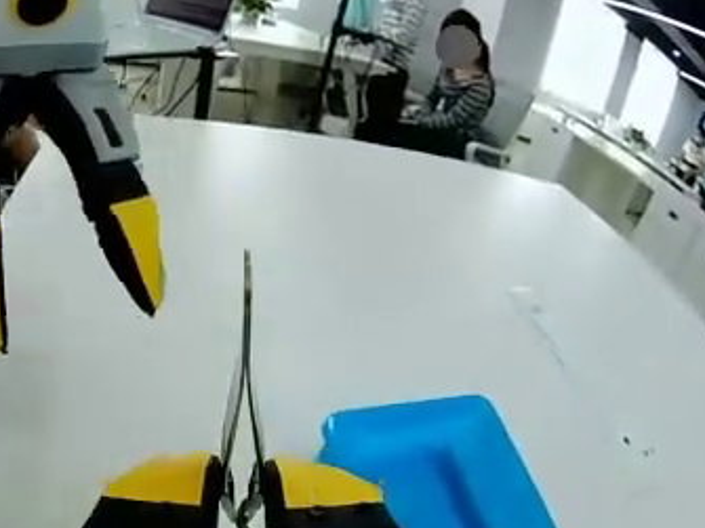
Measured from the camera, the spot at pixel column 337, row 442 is 22.2 centimetres away.
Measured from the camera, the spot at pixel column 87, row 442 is 21.1 centimetres away.
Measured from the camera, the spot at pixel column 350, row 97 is 233.9 centimetres away.
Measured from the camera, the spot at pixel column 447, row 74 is 208.4 centimetres away.
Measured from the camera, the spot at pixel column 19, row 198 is 37.3 centimetres away.
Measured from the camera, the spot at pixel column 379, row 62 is 221.9 centimetres away.
